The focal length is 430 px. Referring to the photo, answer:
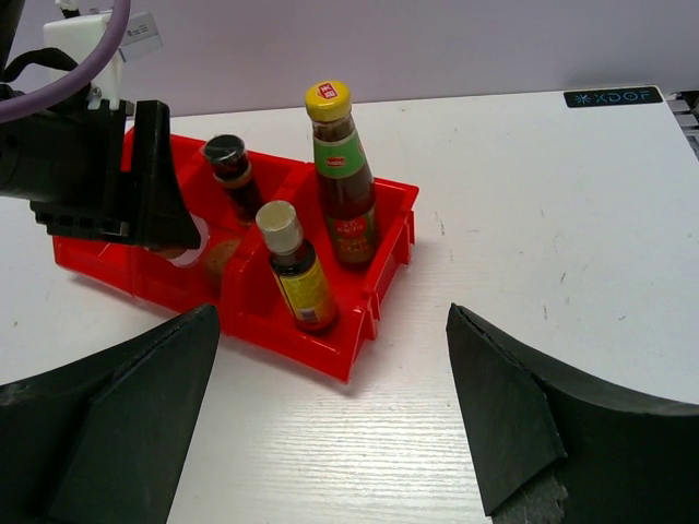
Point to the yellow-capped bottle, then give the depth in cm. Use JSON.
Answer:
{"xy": [339, 175], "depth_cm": 33.8}

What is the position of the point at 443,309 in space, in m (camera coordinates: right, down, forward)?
(0.089, 0.039, 0.405)

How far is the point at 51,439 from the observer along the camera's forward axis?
67mm

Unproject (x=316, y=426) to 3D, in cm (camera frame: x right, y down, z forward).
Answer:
(-2.8, 13.3, 36.1)

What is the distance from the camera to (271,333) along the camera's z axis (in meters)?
0.370

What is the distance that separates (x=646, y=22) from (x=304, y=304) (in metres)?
0.505

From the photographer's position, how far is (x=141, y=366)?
0.094 metres

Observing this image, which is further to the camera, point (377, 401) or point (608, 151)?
point (608, 151)

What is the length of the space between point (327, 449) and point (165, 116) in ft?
0.923

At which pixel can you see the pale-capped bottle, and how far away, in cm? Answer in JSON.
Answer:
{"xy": [289, 268], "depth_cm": 32.4}

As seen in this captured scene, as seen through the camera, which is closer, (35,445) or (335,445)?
(35,445)

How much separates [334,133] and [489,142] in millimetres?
283

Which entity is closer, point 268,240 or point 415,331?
point 268,240

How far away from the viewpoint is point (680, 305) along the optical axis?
0.373 meters

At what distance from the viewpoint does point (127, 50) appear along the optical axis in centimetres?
27.7

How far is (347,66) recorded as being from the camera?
558 millimetres

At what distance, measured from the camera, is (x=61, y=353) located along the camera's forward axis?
1.444ft

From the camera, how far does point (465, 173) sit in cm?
49.8

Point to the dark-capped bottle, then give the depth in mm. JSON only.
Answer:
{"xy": [226, 164], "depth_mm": 411}

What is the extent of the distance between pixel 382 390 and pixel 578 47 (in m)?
0.472
